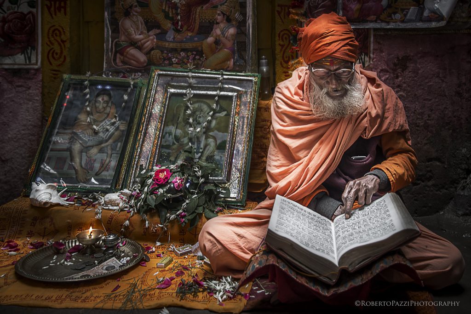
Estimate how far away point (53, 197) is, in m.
3.396
